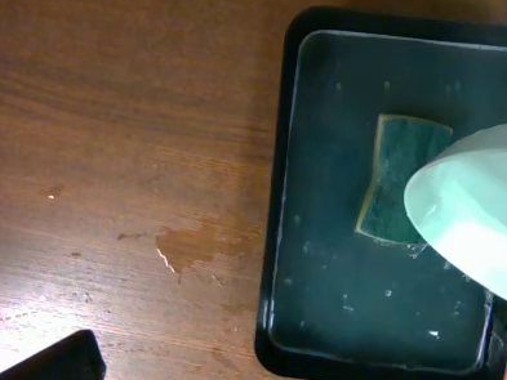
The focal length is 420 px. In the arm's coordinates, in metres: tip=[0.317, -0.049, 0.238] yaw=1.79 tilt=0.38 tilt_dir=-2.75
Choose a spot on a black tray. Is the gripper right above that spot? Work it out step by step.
Black tray: pixel (283, 228)
Where the gripper would land: (331, 221)
Error right in the picture ≈ -0.038 m
Error up in the picture ≈ -0.007 m
Picture right, in the arm's axes = (cos(yaw), sin(yaw)) = (cos(1.79), sin(1.79)) = (-0.217, 0.976)
Picture up, in the arm's axes = (-sin(yaw), cos(yaw)) = (-0.976, -0.217)
Move = error right * picture right + error up * picture up = -0.038 * (-0.217, 0.976) + (-0.007) * (-0.976, -0.217) = (0.015, -0.036) m
Target = tip + move = (0.317, -0.049) + (0.015, -0.036) = (0.332, -0.085) m
Length of the move = sqrt(0.015^2 + (-0.036)^2) = 0.039 m
Lined up (within 0.02 m)? 0.039 >= 0.02, so no
